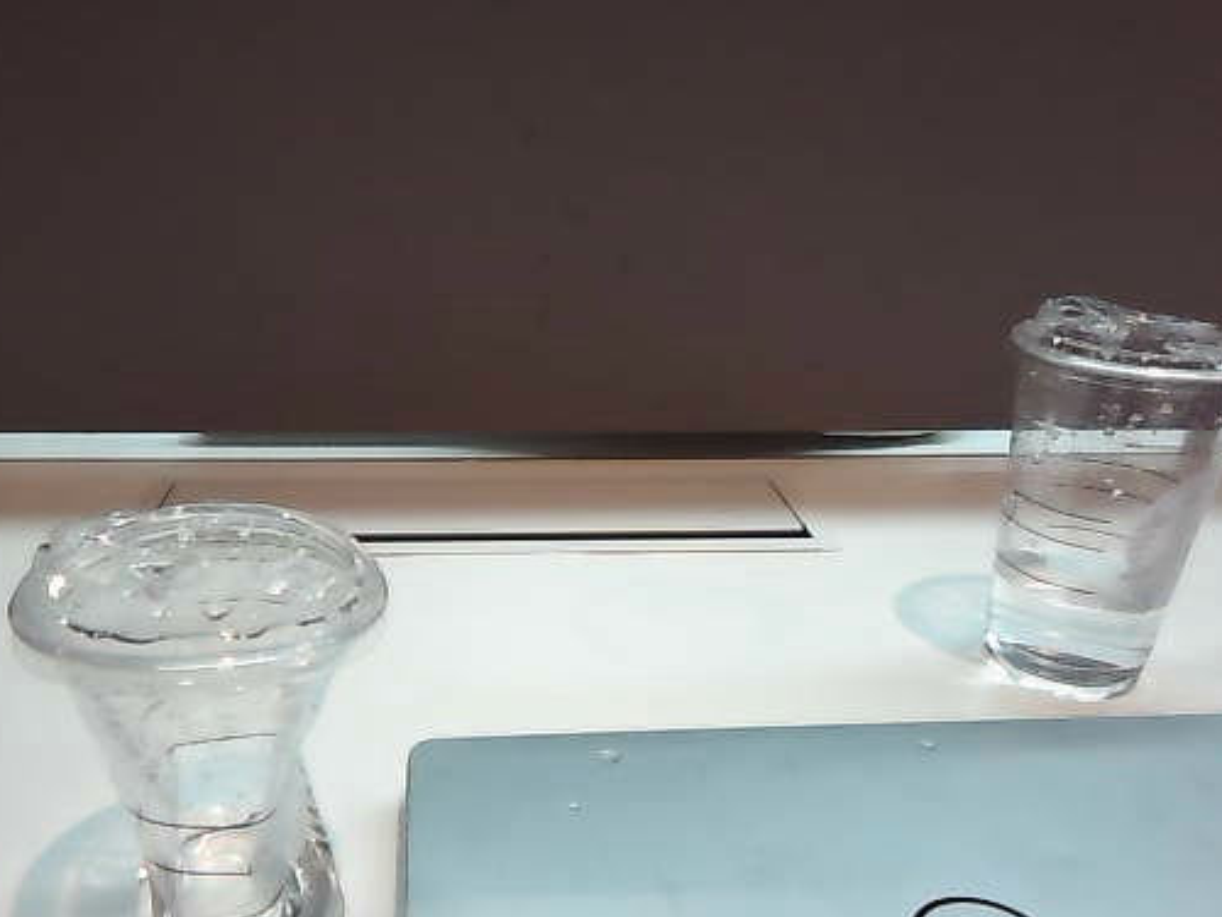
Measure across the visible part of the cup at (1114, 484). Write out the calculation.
True size ≈ 16.6 cm
Edges: (1068, 696), (1152, 314)
Apparent size = √((1152 - 1068)² + (696 - 314)²) = 391 px
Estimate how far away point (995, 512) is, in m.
0.690
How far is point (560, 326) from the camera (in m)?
0.714
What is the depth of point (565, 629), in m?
0.536
